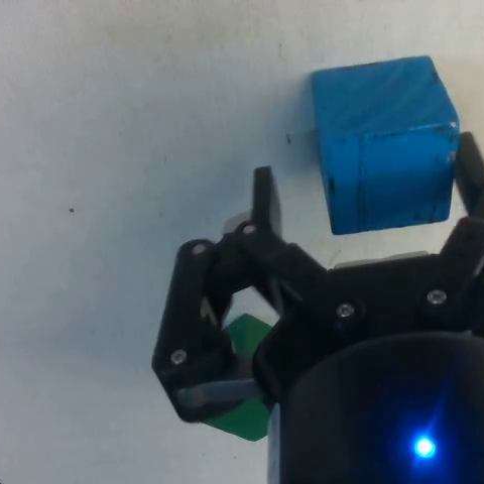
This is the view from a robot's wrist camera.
open gripper how much for the blue block near (386, 116)? [cm]
4.9 cm
Measure the green block near (248, 420) to the blue block near (386, 116), straight line. [cm]
21.2 cm
From the camera, how far is the blue block near (386, 116)? [cm]
22.5 cm
From the camera, how far is the green block near (248, 420)? [cm]
36.5 cm
